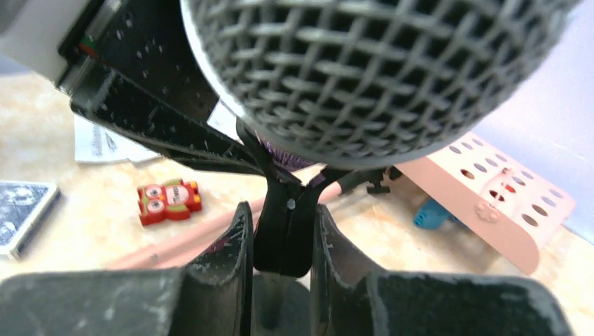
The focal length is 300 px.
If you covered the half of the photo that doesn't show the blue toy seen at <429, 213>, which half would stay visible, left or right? right
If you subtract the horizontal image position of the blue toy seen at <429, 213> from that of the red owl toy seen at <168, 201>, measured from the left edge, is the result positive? no
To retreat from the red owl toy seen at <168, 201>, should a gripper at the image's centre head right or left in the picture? right
